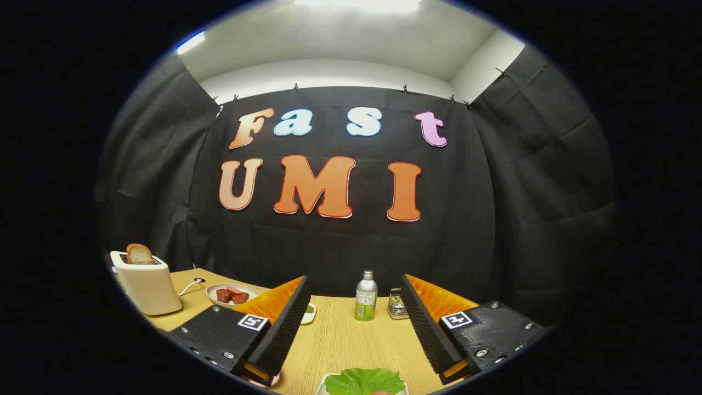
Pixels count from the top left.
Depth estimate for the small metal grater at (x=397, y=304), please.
0.435 m
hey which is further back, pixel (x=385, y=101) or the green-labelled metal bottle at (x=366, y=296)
pixel (x=385, y=101)
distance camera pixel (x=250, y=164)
0.848 m
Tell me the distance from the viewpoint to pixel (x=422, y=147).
0.877 m
